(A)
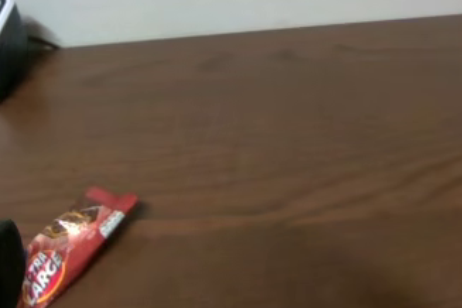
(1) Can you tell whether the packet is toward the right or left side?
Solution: left
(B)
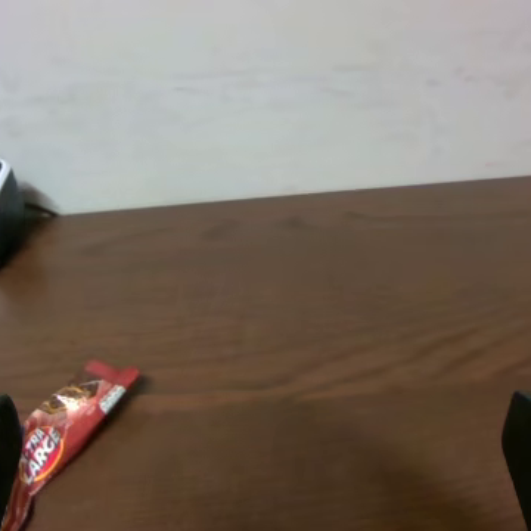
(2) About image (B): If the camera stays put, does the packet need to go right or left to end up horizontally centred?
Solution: right
